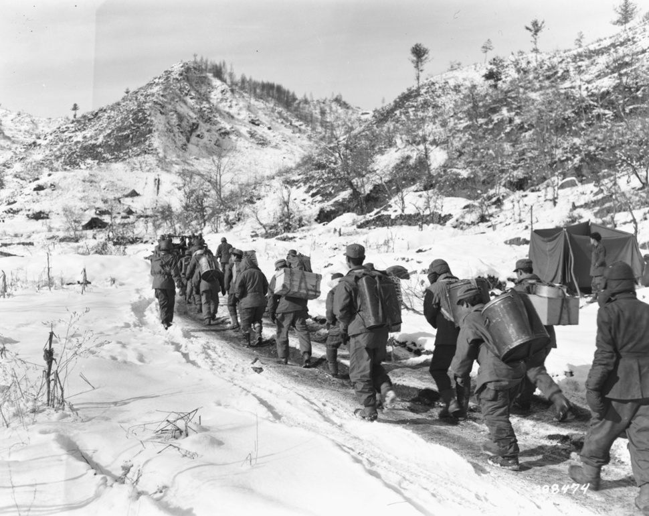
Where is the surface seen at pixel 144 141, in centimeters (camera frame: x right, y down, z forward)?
(-2227, -1442, 5941)

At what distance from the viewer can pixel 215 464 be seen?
350 centimetres

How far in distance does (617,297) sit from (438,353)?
262 centimetres

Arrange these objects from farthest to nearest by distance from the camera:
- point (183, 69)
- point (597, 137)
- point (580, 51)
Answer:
1. point (183, 69)
2. point (580, 51)
3. point (597, 137)

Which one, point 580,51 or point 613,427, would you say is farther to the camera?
point 580,51

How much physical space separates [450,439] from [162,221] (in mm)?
39543

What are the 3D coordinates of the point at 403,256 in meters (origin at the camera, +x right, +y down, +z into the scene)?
(2.87, -0.04, 17.55)

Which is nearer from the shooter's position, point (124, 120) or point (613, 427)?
point (613, 427)

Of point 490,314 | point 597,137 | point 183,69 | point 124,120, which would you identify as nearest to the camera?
point 490,314

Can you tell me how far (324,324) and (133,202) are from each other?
41.2 m

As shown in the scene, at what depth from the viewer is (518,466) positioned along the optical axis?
4125mm

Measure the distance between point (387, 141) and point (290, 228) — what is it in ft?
51.4

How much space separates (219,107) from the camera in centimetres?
7300

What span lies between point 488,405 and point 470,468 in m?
0.62

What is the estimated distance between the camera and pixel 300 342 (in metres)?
8.11

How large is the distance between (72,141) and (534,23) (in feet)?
189

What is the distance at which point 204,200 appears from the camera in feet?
148

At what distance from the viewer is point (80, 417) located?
14.1 ft

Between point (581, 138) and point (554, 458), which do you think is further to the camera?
point (581, 138)

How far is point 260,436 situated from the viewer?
4.23 m

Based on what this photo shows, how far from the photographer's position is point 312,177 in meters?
44.8

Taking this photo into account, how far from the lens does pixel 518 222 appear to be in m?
26.0

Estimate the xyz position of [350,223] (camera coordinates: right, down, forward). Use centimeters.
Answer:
(178, -238, 3325)
